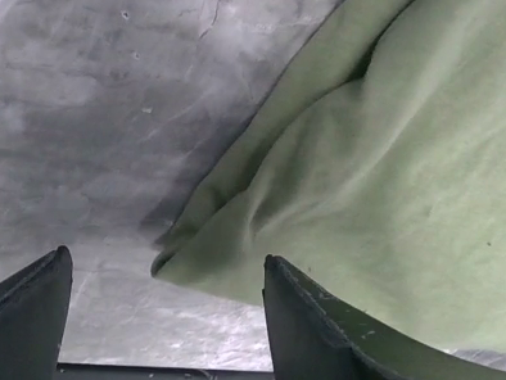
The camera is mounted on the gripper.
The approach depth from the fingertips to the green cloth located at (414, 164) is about 2.2cm.
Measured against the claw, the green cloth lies right.
